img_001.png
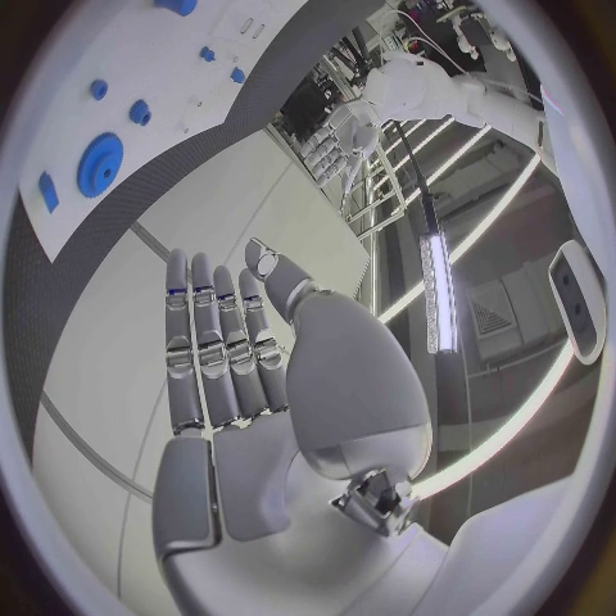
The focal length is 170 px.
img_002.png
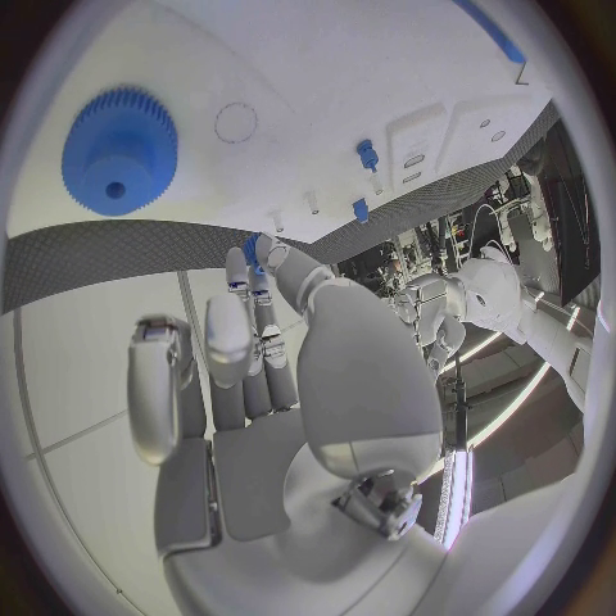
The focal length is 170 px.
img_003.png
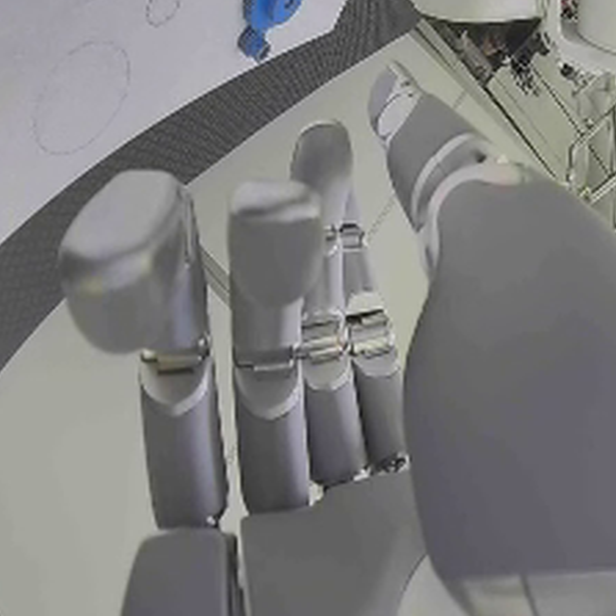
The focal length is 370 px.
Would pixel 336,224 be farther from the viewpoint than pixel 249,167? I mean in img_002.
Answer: Yes.
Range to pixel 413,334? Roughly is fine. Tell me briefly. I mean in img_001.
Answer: Maybe 216 centimeters.
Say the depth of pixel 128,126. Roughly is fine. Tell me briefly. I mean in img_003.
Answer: Somewhere near 25 centimeters.
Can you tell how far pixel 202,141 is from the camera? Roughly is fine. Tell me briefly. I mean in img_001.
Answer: 29 centimeters, roughly.
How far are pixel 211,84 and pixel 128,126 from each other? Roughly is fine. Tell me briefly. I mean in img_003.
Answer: I'd say 9 centimeters.
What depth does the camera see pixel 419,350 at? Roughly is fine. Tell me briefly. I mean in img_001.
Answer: Somewhere near 205 centimeters.
